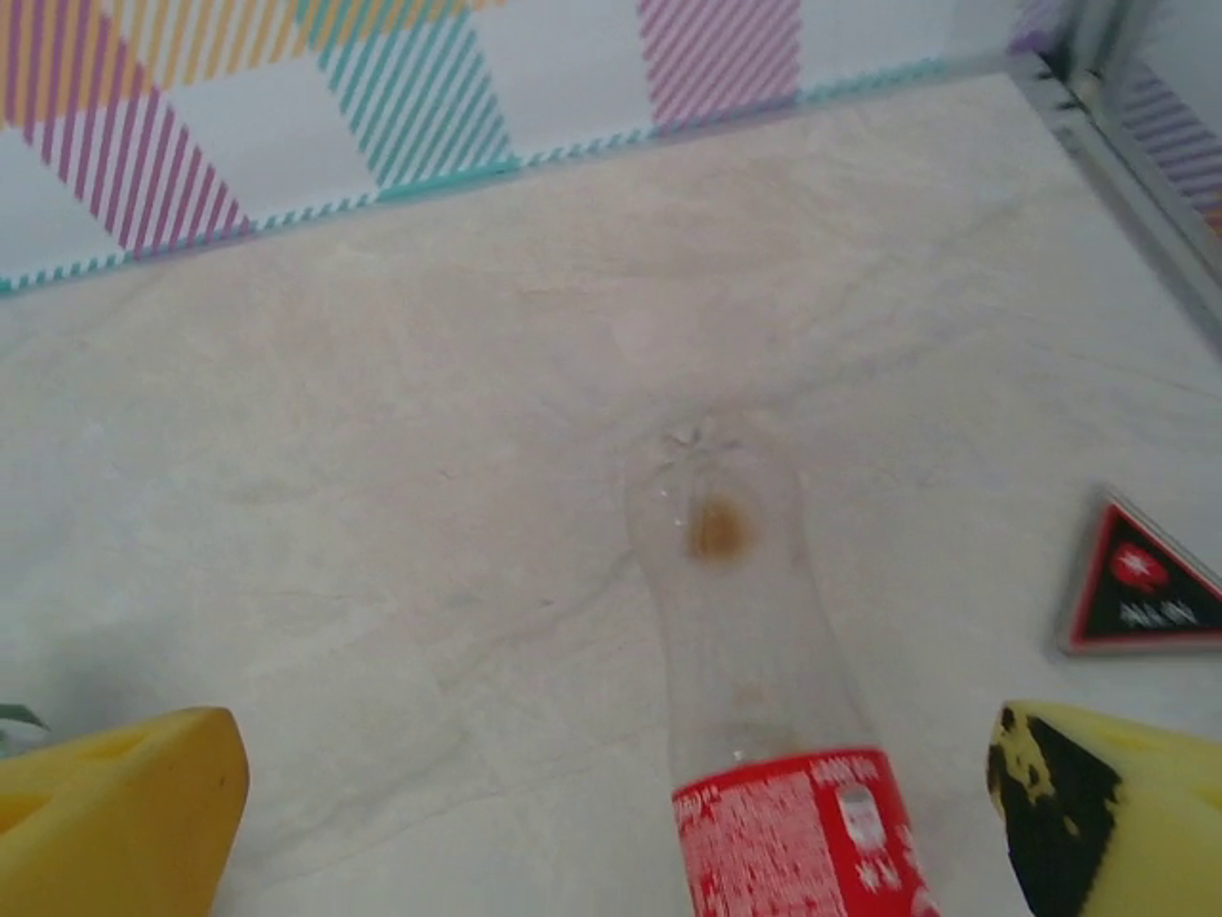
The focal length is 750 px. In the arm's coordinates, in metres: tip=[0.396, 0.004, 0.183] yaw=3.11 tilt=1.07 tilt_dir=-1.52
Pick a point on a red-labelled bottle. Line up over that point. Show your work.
Red-labelled bottle: at (736, 633)
Going straight down, the gripper lands at: (684, 862)
Gap right in the picture: about 0.021 m
Gap up in the picture: about 0.077 m
Picture right, in the arm's axes = (cos(yaw), sin(yaw)) = (cos(3.11), sin(3.11)) = (-1.000, 0.032)
Picture up, in the arm's axes = (-sin(yaw), cos(yaw)) = (-0.032, -1.000)
Move = gap right * picture right + gap up * picture up = 0.021 * (-1.000, 0.032) + 0.077 * (-0.032, -1.000) = (-0.023, -0.076) m
Target = tip + move = (0.396, 0.004) + (-0.023, -0.076) = (0.373, -0.072) m
Distance to move = sqrt((-0.023)^2 + (-0.076)^2) = 0.079 m
Already lined up (within 0.02 m)? 0.079 >= 0.02, so no
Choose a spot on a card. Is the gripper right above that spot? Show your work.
Card: at (1146, 583)
Going straight down, the gripper lands at: (684, 862)
Gap right in the picture: about 0.155 m
Gap up in the picture: about 0.081 m
Picture right, in the arm's axes = (cos(yaw), sin(yaw)) = (cos(3.11), sin(3.11)) = (-1.000, 0.032)
Picture up, in the arm's axes = (-sin(yaw), cos(yaw)) = (-0.032, -1.000)
Move = gap right * picture right + gap up * picture up = 0.155 * (-1.000, 0.032) + 0.081 * (-0.032, -1.000) = (-0.158, -0.076) m
Target = tip + move = (0.396, 0.004) + (-0.158, -0.076) = (0.238, -0.072) m
Distance to move = sqrt((-0.158)^2 + (-0.076)^2) = 0.175 m
Lined up (within 0.02 m)? 0.175 >= 0.02, so no
